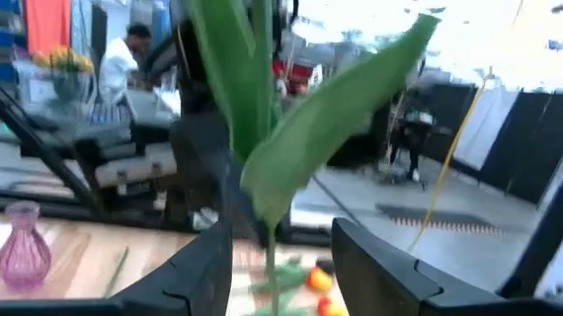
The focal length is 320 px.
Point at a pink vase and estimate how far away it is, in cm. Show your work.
Pixel: (23, 261)
Endpoints: (23, 201), (23, 290)
Size in pixels = 290 − 201 = 89 px
True size ≈ 11.7 cm
Depth = focal length × true size / size in pixels = 320 × 11.7 / 89 = 42.1 cm
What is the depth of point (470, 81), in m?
4.61
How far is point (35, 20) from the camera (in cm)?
346.8
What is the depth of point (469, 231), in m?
3.46
